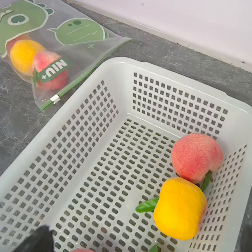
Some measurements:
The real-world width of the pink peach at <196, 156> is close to 7.2 centimetres.
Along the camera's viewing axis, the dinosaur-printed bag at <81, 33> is 52.4 centimetres out.
